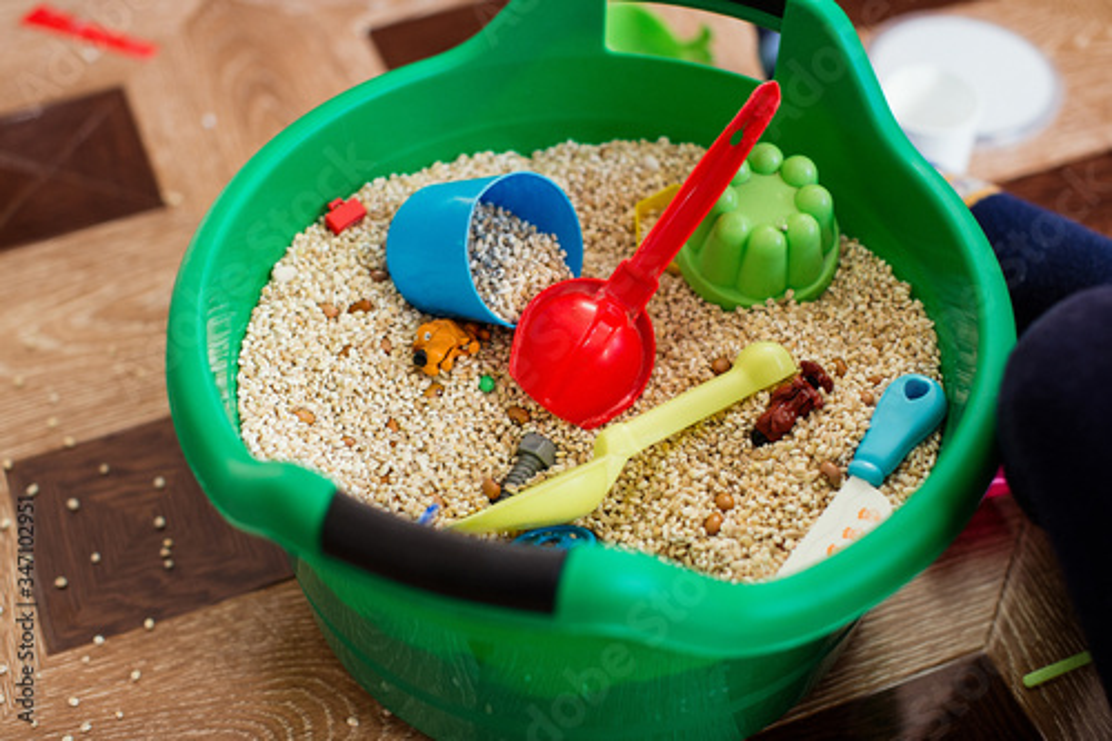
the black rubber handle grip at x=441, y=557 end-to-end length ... 11 cm.
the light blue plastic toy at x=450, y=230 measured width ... 9 cm.
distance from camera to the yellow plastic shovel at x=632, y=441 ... 90 cm.
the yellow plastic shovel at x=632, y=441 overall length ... 20 cm.
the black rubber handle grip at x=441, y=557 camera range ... 74 cm.
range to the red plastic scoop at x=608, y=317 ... 93 cm.
